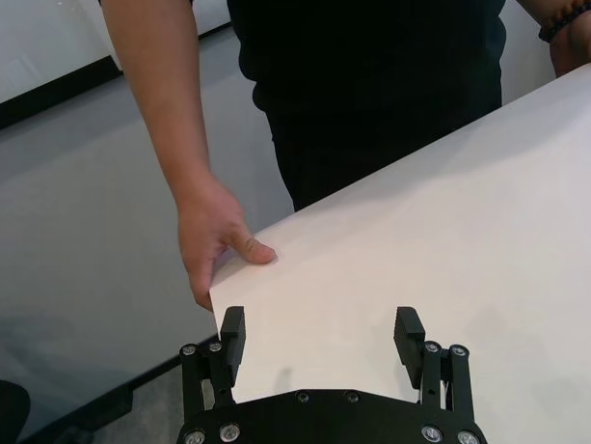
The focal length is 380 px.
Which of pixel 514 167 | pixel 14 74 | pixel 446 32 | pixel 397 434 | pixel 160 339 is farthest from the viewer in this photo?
pixel 160 339

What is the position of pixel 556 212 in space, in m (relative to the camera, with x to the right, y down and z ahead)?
(0.198, -0.007, 0.284)

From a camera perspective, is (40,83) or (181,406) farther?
(181,406)

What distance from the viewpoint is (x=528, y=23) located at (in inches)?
54.76

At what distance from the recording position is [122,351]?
1.400 meters

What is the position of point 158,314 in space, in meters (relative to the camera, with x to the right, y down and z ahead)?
(-0.502, 0.338, 1.385)

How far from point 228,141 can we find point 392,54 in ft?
2.828

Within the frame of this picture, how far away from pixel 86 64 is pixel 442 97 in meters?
0.968

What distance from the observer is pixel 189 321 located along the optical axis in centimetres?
144.1

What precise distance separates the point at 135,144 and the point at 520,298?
44.25 inches

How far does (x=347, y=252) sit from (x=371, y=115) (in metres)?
0.202

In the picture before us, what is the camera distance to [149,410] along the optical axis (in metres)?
1.365

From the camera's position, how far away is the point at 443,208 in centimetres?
34.3

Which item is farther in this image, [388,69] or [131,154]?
[131,154]

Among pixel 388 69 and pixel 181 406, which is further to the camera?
pixel 181 406

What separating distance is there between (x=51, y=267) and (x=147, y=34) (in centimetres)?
108.5

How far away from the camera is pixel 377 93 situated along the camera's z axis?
1.452ft

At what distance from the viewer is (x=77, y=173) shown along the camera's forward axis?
3.644 feet

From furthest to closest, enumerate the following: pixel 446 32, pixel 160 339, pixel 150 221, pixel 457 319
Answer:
1. pixel 160 339
2. pixel 150 221
3. pixel 446 32
4. pixel 457 319

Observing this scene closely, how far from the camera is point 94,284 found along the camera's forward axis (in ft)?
4.137

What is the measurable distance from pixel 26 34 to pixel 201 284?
0.977 meters

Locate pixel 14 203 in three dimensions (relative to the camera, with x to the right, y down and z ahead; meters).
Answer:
(-0.814, -0.055, 1.088)

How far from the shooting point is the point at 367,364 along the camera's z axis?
0.239 m
